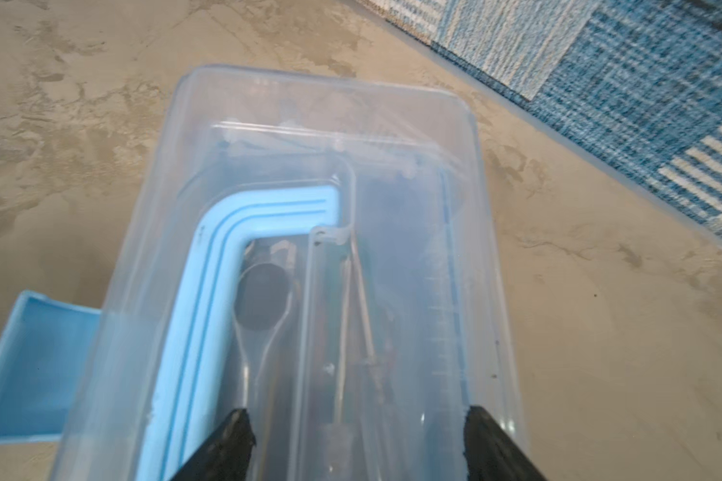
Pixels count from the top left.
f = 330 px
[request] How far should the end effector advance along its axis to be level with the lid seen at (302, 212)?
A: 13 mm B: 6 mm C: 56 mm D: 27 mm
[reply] C: 56 mm
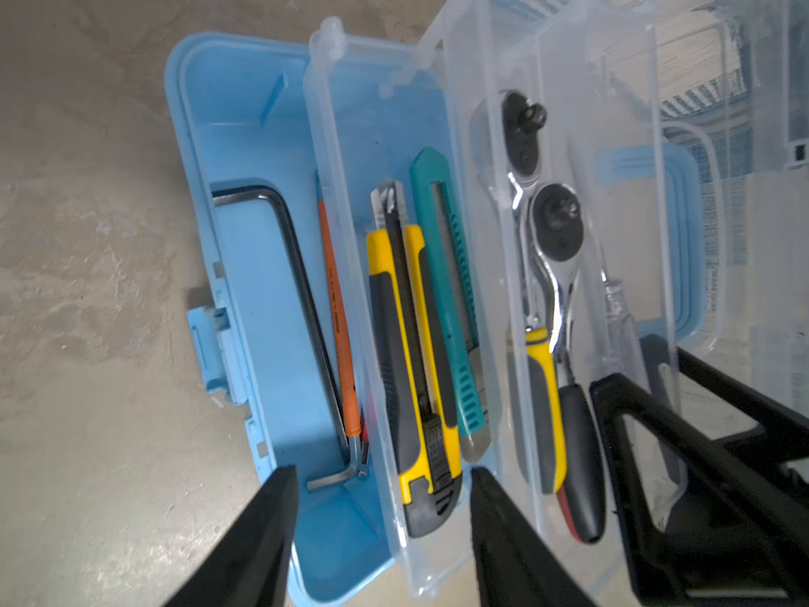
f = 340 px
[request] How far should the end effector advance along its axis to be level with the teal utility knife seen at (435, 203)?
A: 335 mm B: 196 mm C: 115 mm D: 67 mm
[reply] C: 115 mm
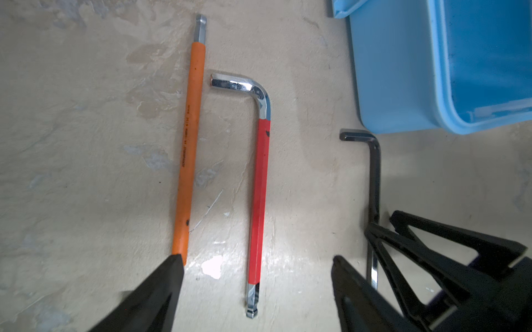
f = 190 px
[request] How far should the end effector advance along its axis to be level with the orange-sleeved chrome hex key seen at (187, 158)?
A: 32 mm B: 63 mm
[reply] B: 63 mm
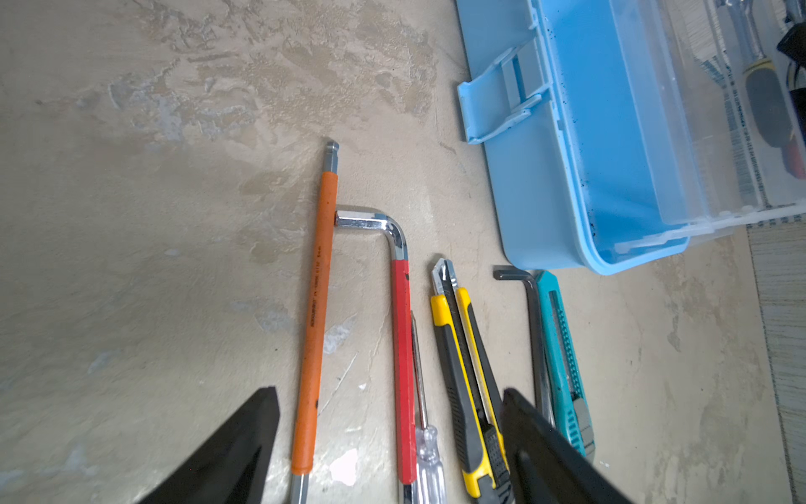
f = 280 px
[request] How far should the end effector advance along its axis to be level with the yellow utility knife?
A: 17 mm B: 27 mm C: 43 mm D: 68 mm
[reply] D: 68 mm
